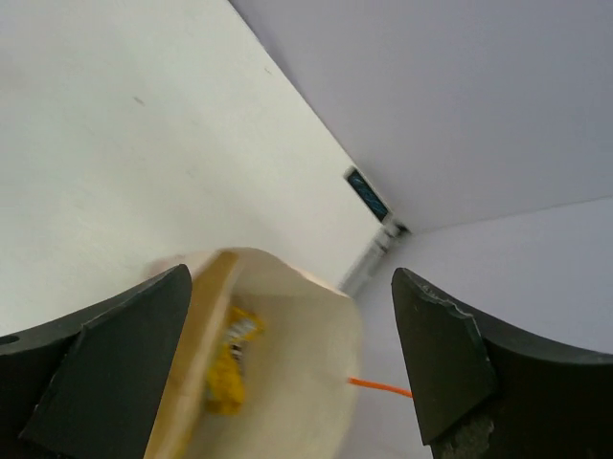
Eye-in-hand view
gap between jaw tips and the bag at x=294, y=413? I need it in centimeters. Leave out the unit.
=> 21.9
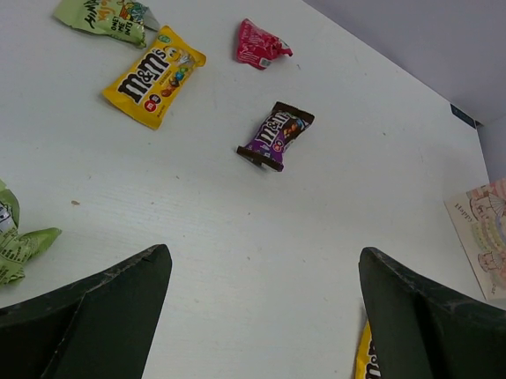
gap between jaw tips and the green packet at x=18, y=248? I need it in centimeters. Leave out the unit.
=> 22.4
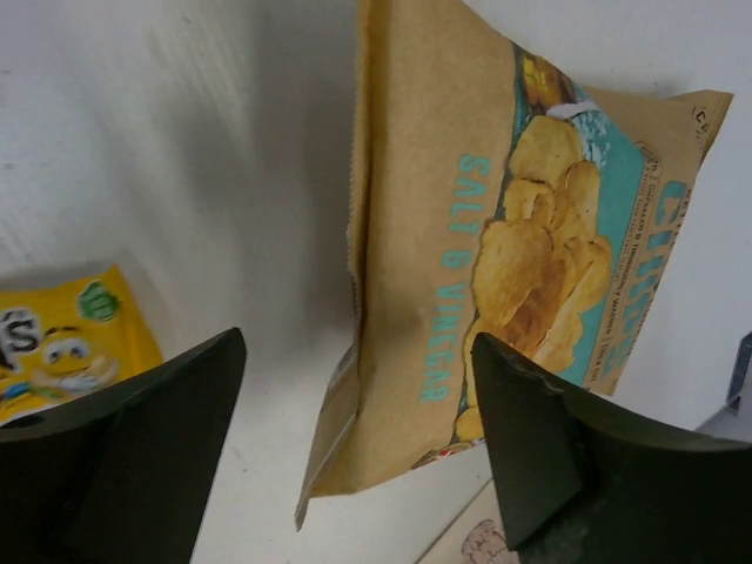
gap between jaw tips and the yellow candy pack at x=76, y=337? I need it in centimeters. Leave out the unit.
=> 10.7
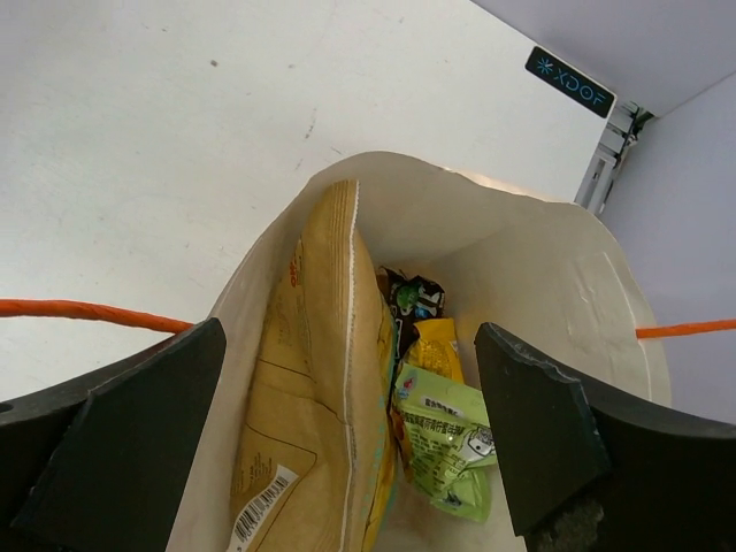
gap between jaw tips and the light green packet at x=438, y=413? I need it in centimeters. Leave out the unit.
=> 14.2
